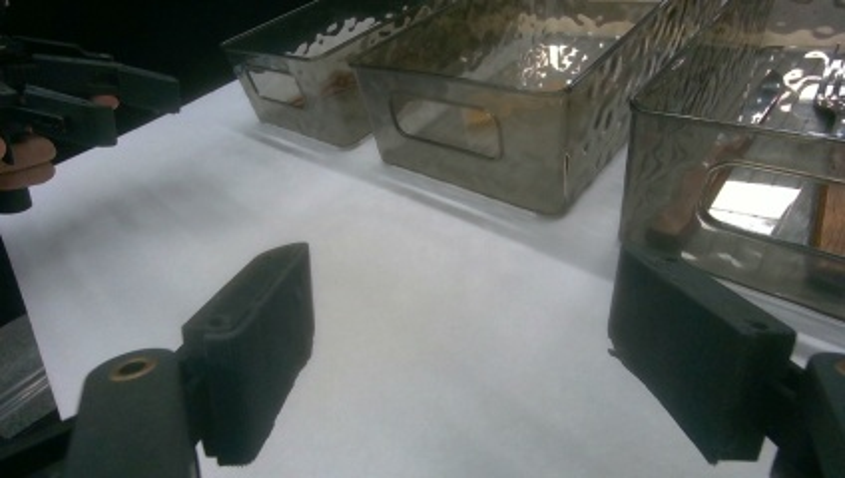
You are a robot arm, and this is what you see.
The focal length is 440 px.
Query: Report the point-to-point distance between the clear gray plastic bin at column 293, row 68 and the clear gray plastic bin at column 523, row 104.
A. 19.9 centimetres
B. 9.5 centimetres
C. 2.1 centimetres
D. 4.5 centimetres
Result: A
